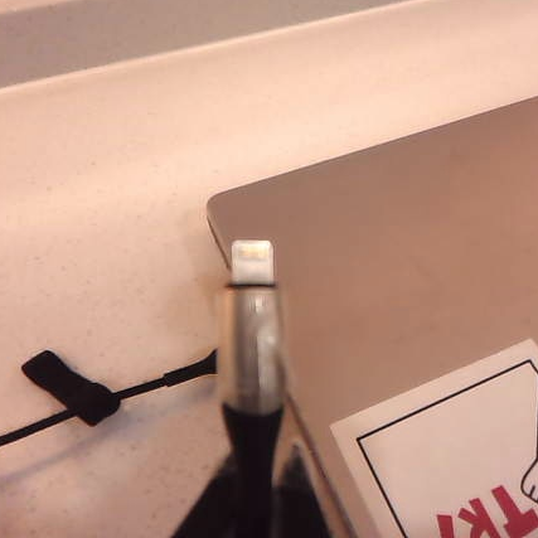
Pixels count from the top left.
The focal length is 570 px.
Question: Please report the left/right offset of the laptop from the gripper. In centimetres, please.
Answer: right by 10.9 centimetres

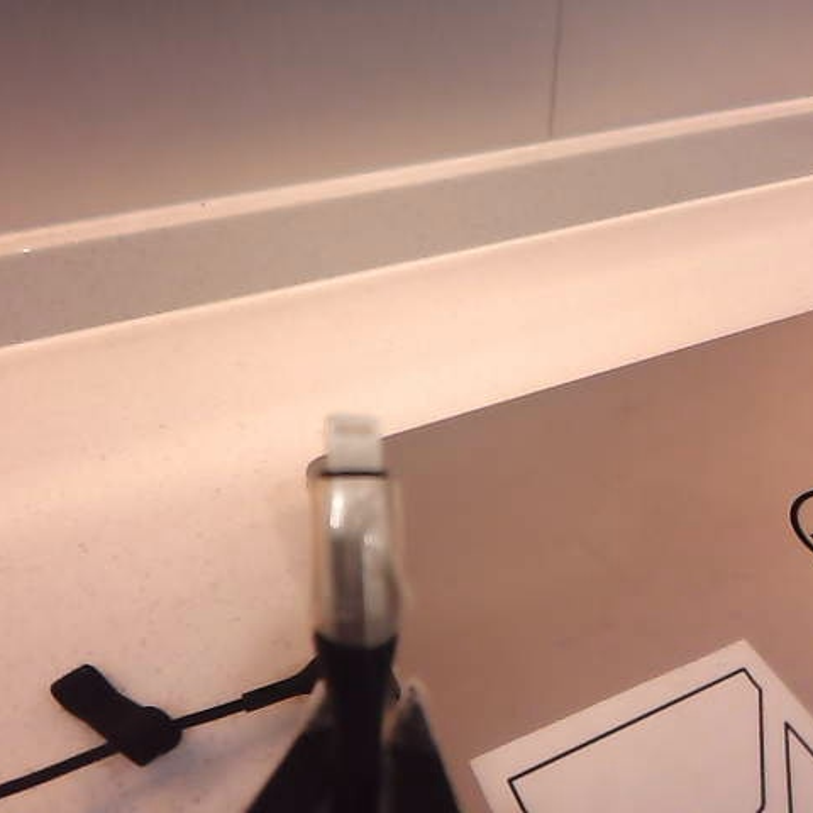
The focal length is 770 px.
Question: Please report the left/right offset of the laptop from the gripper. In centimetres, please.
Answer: right by 12.0 centimetres

